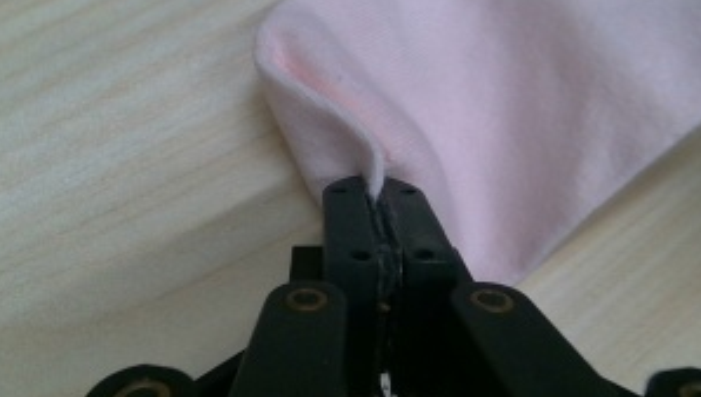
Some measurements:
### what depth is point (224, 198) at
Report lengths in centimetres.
11.0

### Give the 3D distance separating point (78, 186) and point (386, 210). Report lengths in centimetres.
6.4

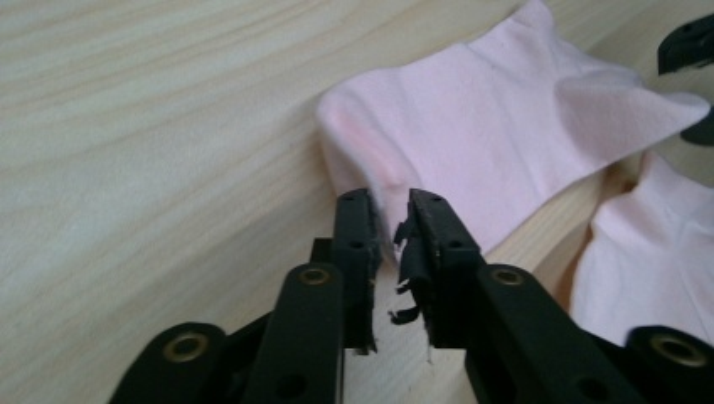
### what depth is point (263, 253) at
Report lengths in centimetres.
11.6

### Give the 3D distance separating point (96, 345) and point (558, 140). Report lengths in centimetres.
18.6

